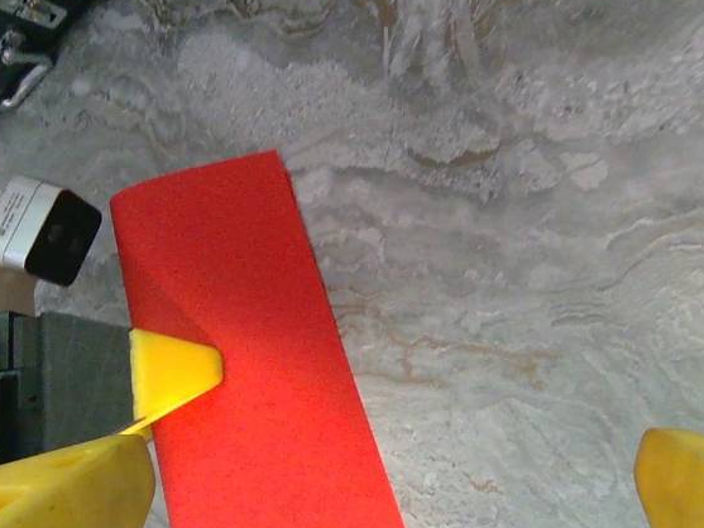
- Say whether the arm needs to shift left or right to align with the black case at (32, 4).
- I'm going with left.
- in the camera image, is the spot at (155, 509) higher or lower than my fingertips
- The spot at (155, 509) is lower in the camera image.
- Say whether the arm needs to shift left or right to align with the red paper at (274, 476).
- I'm going with left.
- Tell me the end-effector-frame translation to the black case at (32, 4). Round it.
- The gripper should go 25 cm to the left, 9 cm up and 33 cm forward.
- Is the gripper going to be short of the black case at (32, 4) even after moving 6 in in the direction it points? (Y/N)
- Y
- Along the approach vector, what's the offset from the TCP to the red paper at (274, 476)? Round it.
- The red paper at (274, 476) is 8 cm ahead.
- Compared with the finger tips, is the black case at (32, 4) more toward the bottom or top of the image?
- The black case at (32, 4) is closer to the top edge than the finger tips.
